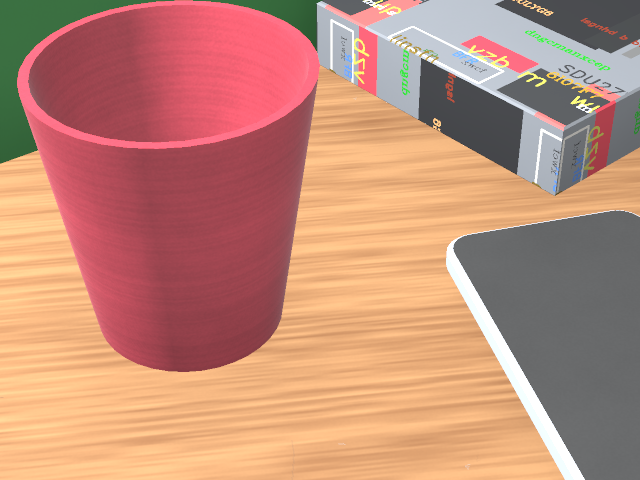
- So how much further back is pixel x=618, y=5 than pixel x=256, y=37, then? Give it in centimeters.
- ~13.1 cm.
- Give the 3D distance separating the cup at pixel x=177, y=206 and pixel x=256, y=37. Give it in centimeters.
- ~7.2 cm.
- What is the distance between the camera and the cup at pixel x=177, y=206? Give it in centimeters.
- ~33.0 cm.
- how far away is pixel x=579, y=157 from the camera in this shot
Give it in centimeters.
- ~44.9 cm.
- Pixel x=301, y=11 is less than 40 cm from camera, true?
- No.
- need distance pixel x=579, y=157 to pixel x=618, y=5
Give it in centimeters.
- ~9.3 cm.
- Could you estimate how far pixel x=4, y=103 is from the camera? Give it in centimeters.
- ~45.9 cm.
